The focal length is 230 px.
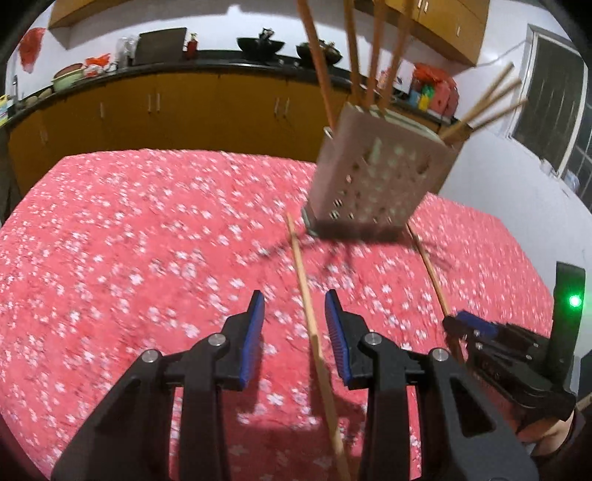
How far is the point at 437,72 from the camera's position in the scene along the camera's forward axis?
1.278m

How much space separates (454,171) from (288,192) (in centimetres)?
198.0

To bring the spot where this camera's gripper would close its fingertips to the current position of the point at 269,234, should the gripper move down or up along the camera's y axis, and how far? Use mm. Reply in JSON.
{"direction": "up", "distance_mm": 42}

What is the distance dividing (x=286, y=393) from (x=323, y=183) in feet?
0.605

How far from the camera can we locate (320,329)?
0.170 metres

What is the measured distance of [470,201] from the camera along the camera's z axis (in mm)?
1432

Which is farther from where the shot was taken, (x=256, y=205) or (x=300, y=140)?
(x=300, y=140)

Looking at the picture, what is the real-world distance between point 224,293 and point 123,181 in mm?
235

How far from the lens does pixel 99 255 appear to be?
0.160 m

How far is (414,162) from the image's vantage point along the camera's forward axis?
19.3cm

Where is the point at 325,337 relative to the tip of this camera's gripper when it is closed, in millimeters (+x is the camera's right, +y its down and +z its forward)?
(24, 41, 35)

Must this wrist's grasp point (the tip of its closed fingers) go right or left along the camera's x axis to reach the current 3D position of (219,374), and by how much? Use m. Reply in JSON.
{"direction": "left", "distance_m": 0.022}

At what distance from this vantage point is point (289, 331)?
16.4 centimetres

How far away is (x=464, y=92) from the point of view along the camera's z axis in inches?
50.05

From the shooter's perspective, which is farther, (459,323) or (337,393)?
(459,323)

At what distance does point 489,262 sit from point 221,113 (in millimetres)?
1350

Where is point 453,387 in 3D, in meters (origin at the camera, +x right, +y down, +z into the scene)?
(0.049, 0.045, 0.046)

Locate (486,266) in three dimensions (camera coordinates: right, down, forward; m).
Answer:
(0.343, 0.045, 0.298)

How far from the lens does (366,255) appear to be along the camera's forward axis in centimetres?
24.5

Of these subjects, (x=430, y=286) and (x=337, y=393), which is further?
(x=430, y=286)

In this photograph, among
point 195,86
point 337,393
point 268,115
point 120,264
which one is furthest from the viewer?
point 268,115

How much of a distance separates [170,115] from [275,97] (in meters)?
0.620

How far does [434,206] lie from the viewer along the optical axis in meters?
0.403

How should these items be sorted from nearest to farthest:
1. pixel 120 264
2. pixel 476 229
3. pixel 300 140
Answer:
pixel 120 264, pixel 476 229, pixel 300 140

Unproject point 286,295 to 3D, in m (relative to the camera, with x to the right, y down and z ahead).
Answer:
(-0.007, 0.045, 0.187)

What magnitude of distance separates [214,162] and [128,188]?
13.6 cm

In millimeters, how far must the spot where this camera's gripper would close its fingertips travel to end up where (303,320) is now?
52
